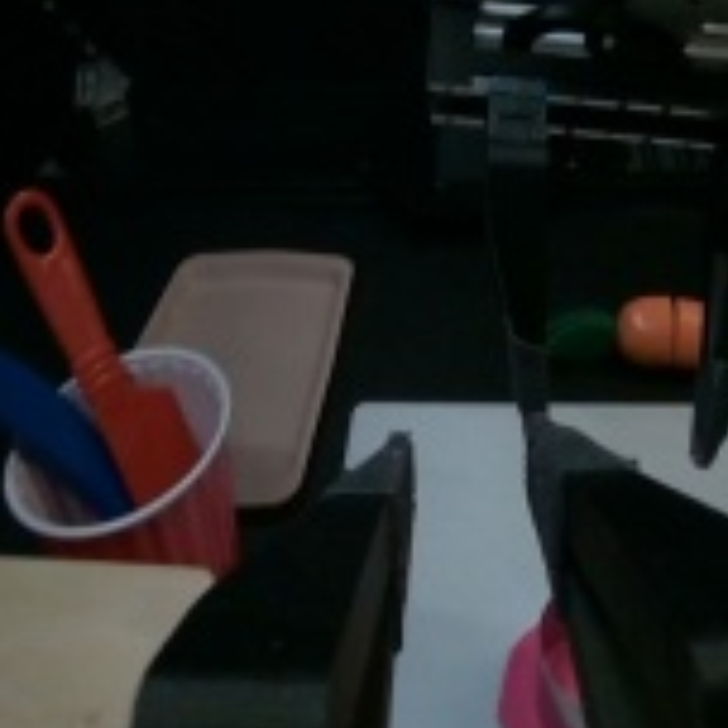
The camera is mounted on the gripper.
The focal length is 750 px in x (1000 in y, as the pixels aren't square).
How far away does the surface at x=136, y=318 sit from the point where this was shot?
60.1 cm
Which is farther away in this picture, the surface at x=610, y=275 or the surface at x=31, y=462?
The surface at x=610, y=275
what is distance between the surface at x=433, y=352 and the surface at x=122, y=155
41.8 cm
How far is the surface at x=136, y=318 located from the surface at x=31, y=462?
26.2 cm
which is deeper the surface at x=433, y=352 or the surface at x=122, y=155
The surface at x=122, y=155
Does the surface at x=457, y=50 sit beyond the 30 cm mark from the camera? (yes/no)
No
Kindly provide the distance between the surface at x=610, y=275 and the surface at x=107, y=45.
58.5 cm
How far does the camera sit from the surface at x=107, y=45?
84.4 cm
